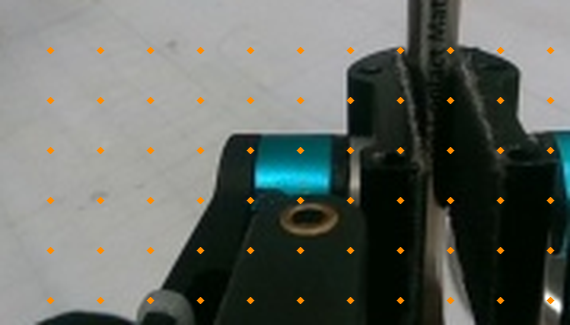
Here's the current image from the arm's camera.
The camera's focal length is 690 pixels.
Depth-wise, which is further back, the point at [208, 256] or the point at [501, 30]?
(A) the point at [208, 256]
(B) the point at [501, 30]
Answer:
B
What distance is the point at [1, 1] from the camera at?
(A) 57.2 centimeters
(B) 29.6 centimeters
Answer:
A
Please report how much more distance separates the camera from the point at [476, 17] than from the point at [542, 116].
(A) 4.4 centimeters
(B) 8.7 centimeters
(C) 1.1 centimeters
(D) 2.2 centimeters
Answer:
B
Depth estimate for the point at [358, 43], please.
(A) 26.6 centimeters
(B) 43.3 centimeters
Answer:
B
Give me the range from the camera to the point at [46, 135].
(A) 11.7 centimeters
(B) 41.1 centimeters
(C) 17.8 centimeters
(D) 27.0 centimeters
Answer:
B
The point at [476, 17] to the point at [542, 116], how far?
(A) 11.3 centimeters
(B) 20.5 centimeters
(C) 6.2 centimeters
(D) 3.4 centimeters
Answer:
A
